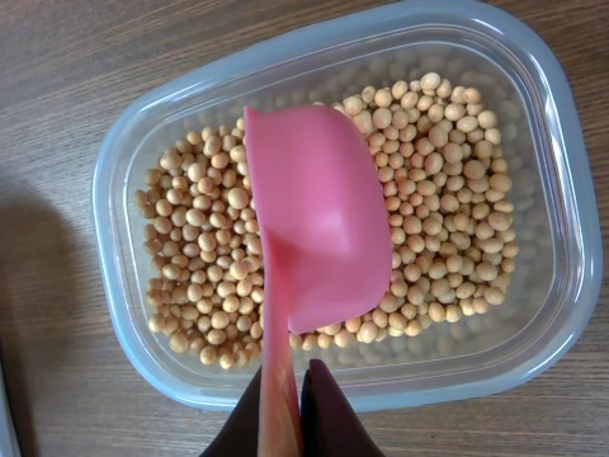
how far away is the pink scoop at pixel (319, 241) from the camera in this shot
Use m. The pink scoop at pixel (319, 241) sits about 0.106 meters away.
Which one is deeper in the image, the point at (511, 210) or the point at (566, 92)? The point at (511, 210), I'd say.
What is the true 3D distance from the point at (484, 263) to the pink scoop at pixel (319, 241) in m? Around 0.076 meters.
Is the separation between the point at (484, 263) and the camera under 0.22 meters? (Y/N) Y
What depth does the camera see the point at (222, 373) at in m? Its depth is about 0.148 meters.
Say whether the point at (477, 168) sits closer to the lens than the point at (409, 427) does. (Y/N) Y
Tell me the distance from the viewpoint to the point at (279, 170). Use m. 0.112 meters.
